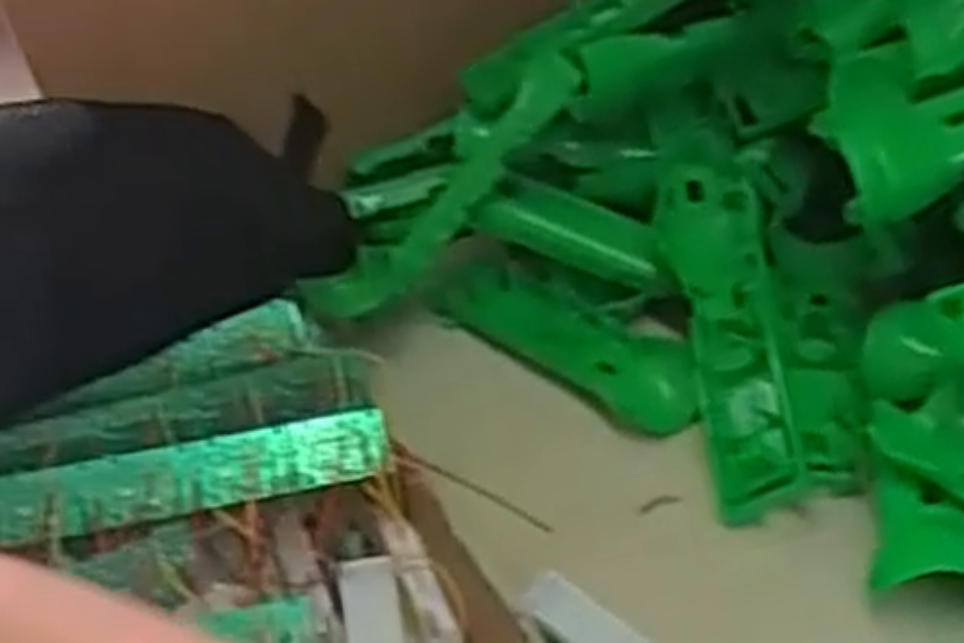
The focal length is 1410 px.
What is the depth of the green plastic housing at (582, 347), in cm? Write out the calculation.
Edges: (444, 283), (698, 419)
Actual span ≈ 13.9 cm
Span in the image = √((698 − 444)² + (419 − 283)²) = 288 px
Depth = focal length × actual span / span in the image = 1410 × 13.9 / 288 = 68.1 cm
